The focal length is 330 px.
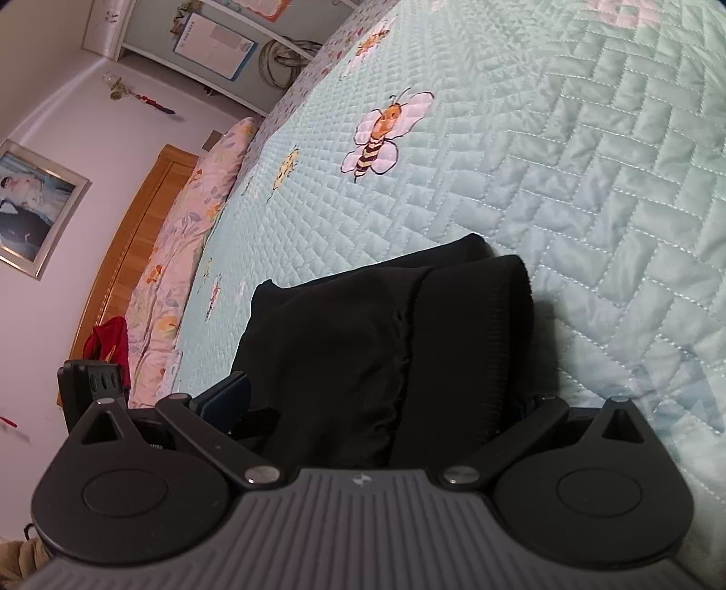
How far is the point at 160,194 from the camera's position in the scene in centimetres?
185.1

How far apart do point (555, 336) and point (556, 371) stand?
0.58 inches

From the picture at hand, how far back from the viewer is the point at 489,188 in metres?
0.184

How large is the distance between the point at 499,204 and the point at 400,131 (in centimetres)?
17.2

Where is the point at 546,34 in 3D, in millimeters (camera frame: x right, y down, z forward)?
(142, -204, 173)

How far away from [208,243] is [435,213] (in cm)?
133.8

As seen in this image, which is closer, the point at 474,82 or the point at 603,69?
the point at 603,69

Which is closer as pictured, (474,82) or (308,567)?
(308,567)

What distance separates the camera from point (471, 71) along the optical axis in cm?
24.1

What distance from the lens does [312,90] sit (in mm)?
825

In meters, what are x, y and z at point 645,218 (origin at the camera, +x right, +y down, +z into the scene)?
(0.117, -0.033, 0.102)

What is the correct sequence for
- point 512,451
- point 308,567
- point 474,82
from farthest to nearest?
point 474,82, point 512,451, point 308,567

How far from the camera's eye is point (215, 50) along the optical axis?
80.48 inches

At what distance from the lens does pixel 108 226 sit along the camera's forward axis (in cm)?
170.5

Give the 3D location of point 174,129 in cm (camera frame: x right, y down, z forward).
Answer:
(-155.6, -137.1, 220.3)

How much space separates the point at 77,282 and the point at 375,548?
89.57 inches

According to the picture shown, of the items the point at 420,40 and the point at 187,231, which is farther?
the point at 187,231

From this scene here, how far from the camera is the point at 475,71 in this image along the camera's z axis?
0.236 m

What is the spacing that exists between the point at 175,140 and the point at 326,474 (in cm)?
290.5

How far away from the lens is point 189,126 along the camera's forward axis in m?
2.299

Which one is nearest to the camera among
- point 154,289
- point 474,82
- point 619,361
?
point 619,361

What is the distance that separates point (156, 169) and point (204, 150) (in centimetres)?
58.3

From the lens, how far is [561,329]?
123 millimetres
